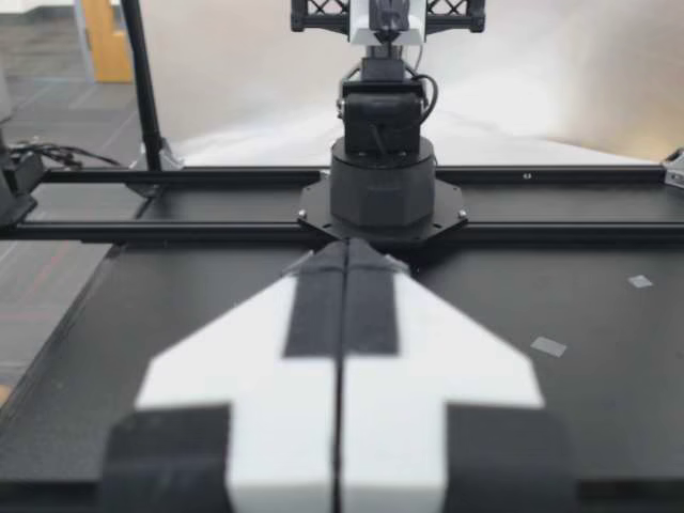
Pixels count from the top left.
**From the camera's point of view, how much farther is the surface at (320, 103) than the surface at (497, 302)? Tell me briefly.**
33.0 centimetres farther.

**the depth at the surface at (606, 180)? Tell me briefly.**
About 94.0 centimetres from the camera.

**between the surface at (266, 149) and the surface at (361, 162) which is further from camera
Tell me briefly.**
The surface at (266, 149), I'd say.

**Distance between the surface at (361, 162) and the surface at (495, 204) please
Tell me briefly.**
Looks like 22.5 centimetres.

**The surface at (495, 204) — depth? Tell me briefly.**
It's roughly 88.1 centimetres from the lens.

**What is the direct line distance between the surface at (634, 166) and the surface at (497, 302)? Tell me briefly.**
That's roughly 40.1 centimetres.

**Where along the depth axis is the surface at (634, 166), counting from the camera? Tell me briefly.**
Roughly 94.7 centimetres.

